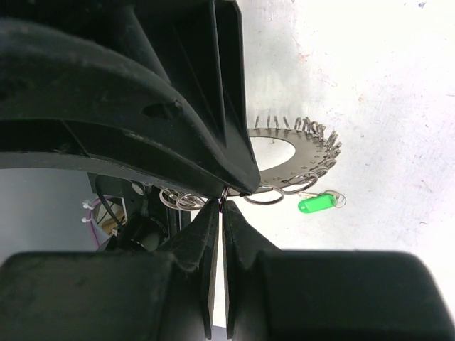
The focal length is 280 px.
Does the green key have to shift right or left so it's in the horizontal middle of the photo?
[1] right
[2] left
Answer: [2]
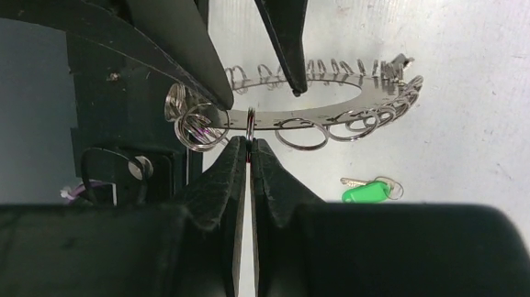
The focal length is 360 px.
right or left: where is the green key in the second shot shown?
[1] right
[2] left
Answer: [1]
